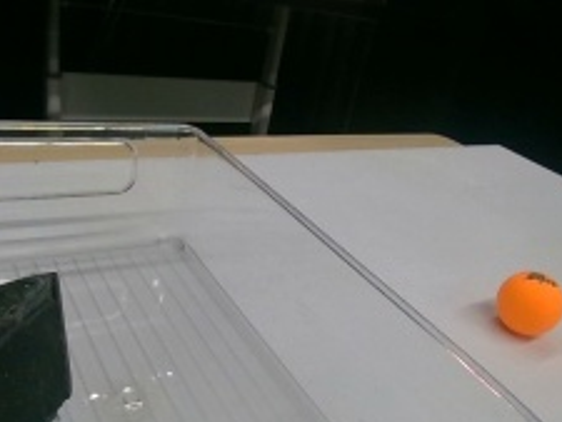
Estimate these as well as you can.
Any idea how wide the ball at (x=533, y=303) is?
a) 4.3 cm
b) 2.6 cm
a
